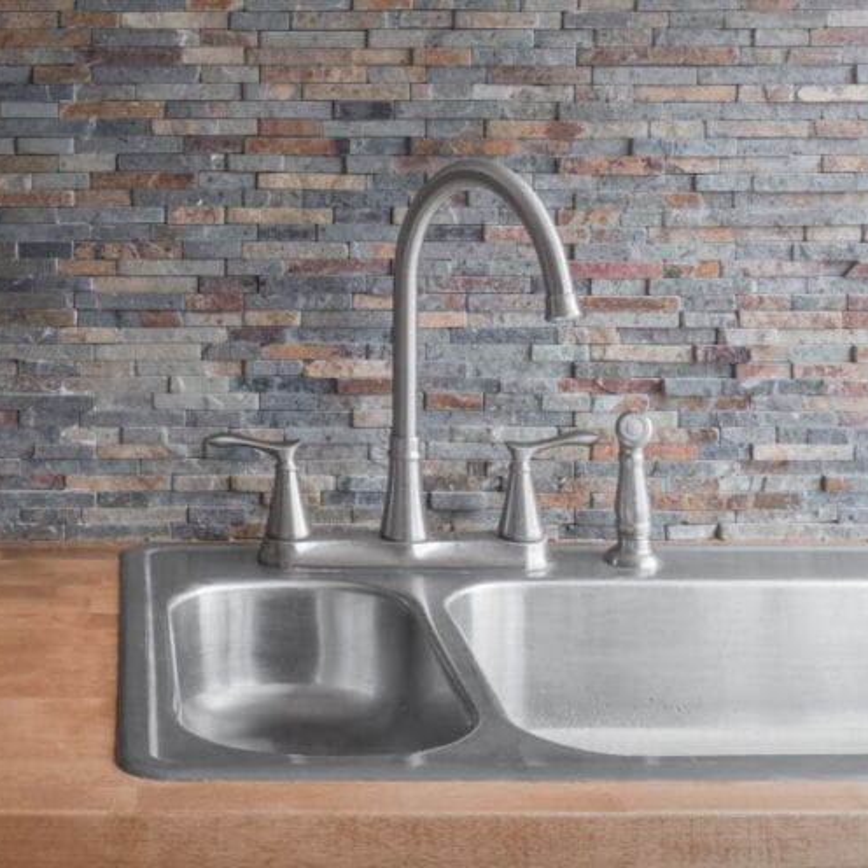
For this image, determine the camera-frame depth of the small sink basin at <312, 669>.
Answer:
1.87 metres
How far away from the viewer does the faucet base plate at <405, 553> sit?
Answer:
1.89 metres
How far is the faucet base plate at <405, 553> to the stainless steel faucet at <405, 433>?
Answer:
0.10 metres
